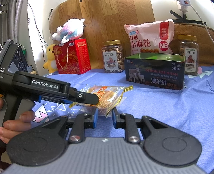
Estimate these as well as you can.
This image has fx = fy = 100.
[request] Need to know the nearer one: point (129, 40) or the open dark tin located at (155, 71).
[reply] That would be the open dark tin located at (155, 71).
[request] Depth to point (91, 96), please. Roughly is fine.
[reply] Point (91, 96) sits about 137 mm away.
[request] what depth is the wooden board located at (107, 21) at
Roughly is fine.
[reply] Looks like 465 mm.
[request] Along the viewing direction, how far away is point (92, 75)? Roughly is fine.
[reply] Estimated at 461 mm.
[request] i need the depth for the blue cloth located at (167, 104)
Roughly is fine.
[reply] About 187 mm from the camera.
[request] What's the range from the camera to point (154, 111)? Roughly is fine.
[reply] I'd say 180 mm.
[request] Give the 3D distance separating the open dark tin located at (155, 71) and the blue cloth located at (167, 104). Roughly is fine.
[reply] Close to 112 mm.
